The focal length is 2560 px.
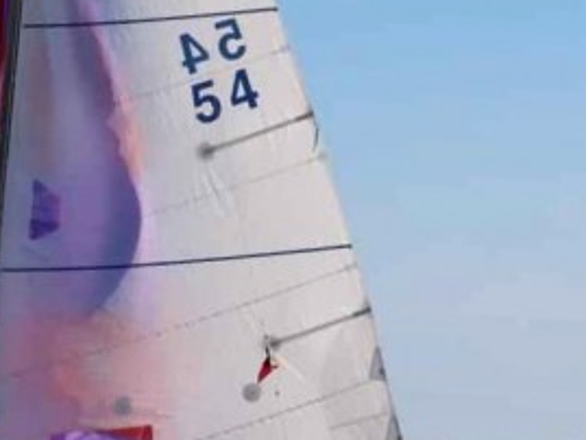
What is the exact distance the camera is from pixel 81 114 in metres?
24.8

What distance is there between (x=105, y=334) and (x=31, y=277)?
0.93 metres

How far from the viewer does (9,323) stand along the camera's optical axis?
80.7 ft

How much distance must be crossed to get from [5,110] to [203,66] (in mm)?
2058

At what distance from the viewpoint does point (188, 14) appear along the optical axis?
80.5ft

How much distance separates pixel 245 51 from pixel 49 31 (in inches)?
78.3

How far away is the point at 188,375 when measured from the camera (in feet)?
80.1

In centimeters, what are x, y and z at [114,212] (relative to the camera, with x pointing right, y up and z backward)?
(-172, 7, -2460)

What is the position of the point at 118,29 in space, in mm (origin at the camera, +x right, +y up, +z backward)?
(-1678, 1836, -24661)

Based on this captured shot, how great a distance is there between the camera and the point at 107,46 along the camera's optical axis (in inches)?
972

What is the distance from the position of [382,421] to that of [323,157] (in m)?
2.57

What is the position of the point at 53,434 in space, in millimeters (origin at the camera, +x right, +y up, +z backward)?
(-2304, -2064, -24500)

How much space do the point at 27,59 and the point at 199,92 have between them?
5.93 ft

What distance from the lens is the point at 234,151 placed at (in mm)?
24414

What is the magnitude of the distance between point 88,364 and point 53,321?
1.78ft

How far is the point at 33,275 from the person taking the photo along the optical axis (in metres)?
24.6

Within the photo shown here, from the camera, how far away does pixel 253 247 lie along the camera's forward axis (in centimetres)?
2435

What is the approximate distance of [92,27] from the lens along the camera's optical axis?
24.7 m
